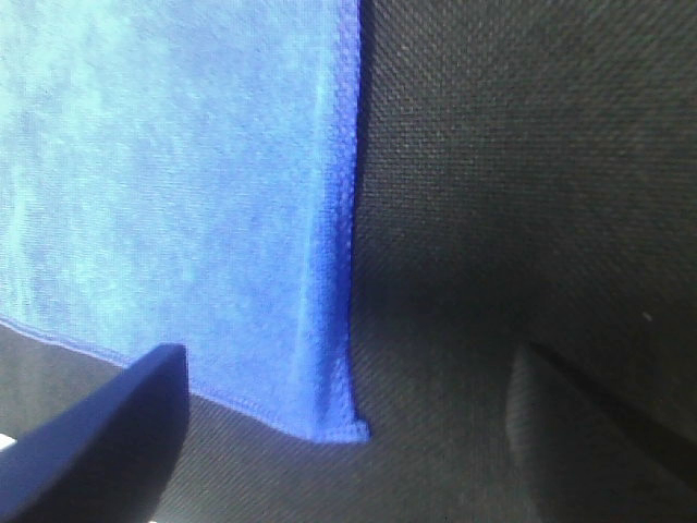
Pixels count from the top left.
range to the point at column 322, row 206 = 15.6cm
further back: the point at column 269, row 454 or the point at column 607, row 344 = the point at column 269, row 454
the point at column 522, row 63 range from camera = 11.9cm
further back: the point at column 447, row 500 or the point at column 73, row 362 = the point at column 73, row 362
depth of the point at column 471, row 58 = 12.5cm
